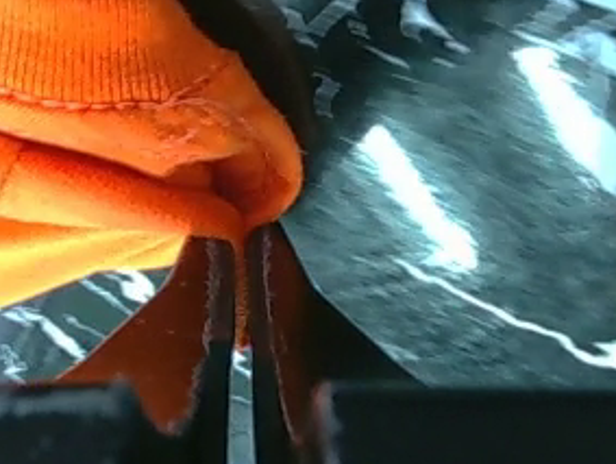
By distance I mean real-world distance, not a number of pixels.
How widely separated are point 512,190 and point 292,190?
33mm

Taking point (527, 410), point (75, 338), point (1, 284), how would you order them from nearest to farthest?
point (527, 410) < point (1, 284) < point (75, 338)

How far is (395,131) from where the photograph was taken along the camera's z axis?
126 mm

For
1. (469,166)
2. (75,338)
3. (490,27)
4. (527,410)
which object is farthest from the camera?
(75,338)

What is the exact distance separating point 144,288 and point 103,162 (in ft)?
0.250

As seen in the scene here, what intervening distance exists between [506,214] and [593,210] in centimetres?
1.3

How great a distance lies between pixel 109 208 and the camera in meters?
0.126

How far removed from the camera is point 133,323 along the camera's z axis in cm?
9.8

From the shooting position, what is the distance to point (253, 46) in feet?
0.387

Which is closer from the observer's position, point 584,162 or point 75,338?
point 584,162

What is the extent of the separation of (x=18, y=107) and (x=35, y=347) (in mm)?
154

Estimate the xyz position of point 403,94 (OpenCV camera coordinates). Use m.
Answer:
(0.013, -0.019, 0.119)

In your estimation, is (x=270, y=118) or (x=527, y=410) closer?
(x=527, y=410)

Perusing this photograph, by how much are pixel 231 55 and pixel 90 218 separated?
3.5 cm

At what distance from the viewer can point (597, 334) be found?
0.160 m

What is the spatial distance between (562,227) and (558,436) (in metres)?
0.105

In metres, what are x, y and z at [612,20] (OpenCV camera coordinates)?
(0.036, -0.025, 0.099)

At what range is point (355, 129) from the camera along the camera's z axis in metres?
0.128

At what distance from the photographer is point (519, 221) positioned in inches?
5.39

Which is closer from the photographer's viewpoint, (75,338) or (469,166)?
(469,166)

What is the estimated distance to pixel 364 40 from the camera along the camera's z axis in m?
0.112

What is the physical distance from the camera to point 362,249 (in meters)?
0.156

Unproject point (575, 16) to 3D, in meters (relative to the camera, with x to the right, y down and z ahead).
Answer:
(0.031, -0.025, 0.100)
